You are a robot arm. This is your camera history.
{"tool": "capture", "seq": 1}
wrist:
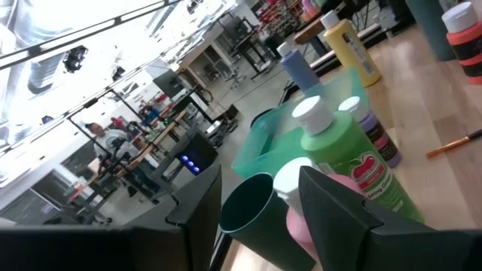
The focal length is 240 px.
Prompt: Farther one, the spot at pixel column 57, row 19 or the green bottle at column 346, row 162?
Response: spot at pixel column 57, row 19

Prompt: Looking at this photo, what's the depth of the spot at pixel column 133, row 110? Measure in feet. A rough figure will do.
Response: 12

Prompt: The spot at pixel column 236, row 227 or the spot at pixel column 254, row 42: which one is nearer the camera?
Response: spot at pixel column 236, row 227

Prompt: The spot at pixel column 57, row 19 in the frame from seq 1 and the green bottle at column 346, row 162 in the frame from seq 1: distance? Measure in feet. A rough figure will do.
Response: 11

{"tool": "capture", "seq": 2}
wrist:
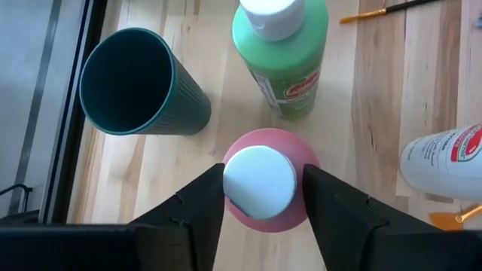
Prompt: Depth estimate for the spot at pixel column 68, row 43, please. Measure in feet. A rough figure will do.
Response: 5

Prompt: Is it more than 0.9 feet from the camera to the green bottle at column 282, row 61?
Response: No.

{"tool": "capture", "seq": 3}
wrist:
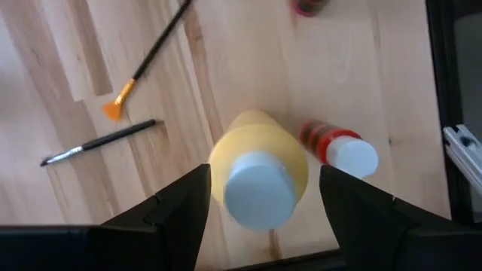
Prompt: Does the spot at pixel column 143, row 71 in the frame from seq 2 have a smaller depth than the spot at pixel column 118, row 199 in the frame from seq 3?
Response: Yes.

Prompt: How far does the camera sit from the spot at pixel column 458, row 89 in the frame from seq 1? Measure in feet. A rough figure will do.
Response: 1

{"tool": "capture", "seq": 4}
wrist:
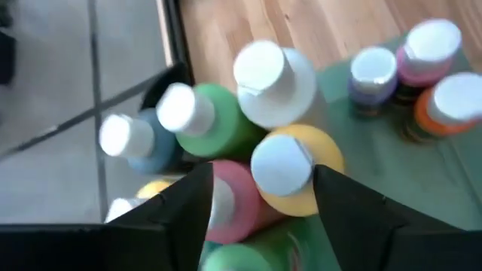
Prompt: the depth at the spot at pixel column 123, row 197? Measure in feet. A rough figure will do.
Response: 5

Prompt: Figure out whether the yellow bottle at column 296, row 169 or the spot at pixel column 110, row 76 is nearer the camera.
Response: yellow bottle at column 296, row 169

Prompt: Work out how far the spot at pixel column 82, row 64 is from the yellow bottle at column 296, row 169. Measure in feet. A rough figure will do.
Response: 8

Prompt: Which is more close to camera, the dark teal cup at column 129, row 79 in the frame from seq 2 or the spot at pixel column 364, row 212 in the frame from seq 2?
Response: spot at pixel column 364, row 212 in the frame from seq 2

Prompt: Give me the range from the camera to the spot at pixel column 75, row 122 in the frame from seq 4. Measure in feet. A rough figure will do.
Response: 6

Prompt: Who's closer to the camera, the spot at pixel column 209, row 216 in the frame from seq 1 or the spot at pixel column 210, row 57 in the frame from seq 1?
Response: spot at pixel column 209, row 216 in the frame from seq 1

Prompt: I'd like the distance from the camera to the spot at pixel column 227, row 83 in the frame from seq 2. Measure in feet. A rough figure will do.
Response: 1

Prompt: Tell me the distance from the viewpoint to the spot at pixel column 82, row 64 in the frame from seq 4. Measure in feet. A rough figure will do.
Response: 6

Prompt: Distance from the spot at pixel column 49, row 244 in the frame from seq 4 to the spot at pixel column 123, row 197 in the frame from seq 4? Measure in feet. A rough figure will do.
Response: 5

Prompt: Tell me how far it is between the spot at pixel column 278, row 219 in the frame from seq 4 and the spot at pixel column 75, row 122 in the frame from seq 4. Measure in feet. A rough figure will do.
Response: 7

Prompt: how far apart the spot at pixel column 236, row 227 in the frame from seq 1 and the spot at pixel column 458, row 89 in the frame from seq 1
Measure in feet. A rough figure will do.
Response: 1

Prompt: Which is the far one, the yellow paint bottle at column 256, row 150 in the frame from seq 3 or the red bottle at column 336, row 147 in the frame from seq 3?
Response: red bottle

